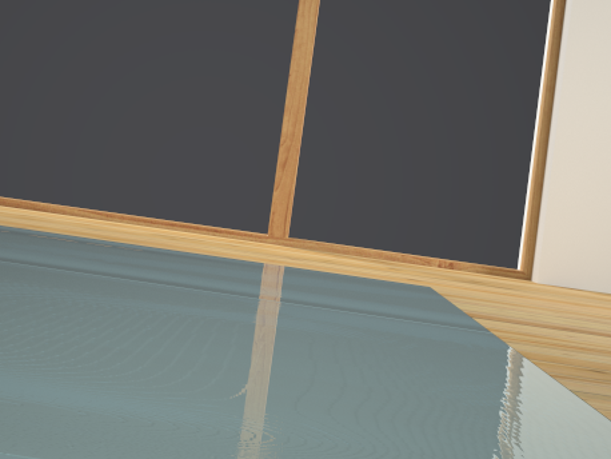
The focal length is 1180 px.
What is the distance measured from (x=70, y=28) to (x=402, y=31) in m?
1.31

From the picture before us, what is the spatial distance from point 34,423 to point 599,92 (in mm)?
3820

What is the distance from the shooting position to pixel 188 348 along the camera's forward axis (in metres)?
1.47

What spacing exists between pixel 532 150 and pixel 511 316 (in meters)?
2.01

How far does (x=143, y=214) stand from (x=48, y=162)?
1.42 ft

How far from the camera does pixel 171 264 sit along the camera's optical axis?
2803mm

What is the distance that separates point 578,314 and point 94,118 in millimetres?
2233

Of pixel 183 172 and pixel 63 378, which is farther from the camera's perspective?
pixel 183 172

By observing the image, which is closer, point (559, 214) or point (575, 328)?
point (575, 328)

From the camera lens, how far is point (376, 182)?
463 cm

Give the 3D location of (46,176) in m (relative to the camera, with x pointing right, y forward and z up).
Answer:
(-1.03, 4.62, 0.21)

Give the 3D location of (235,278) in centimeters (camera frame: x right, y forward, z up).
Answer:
(-16, 268, -11)

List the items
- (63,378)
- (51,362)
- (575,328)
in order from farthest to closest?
1. (575,328)
2. (51,362)
3. (63,378)

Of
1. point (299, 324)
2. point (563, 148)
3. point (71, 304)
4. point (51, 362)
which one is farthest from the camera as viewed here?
point (563, 148)

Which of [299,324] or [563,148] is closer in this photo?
[299,324]

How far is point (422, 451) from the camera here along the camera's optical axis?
3.50 ft

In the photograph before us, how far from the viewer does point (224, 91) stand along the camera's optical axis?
4.61 meters

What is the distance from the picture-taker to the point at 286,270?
10.5ft

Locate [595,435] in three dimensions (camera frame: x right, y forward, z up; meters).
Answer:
(0.30, 1.29, -0.21)

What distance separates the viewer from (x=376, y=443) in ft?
3.51

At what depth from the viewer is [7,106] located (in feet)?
15.1

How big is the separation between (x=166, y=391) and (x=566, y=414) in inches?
19.7

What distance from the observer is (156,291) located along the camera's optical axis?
2.12 m
